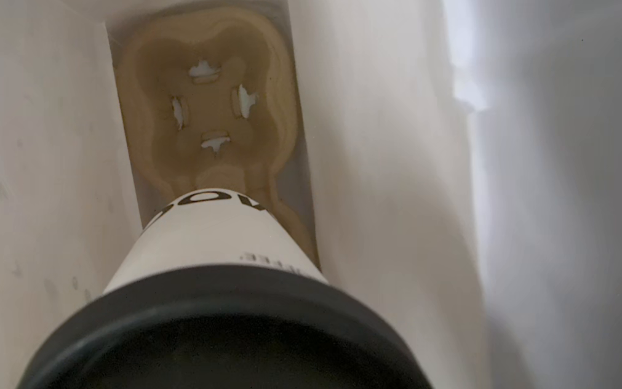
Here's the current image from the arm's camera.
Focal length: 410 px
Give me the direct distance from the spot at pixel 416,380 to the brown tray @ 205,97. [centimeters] 19.5 cm
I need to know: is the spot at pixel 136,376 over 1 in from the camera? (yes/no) Yes
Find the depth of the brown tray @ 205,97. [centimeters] 23.2 cm
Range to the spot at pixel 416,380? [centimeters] 7.3 cm
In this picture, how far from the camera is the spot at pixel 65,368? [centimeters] 5.8 cm
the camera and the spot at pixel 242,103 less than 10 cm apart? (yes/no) No
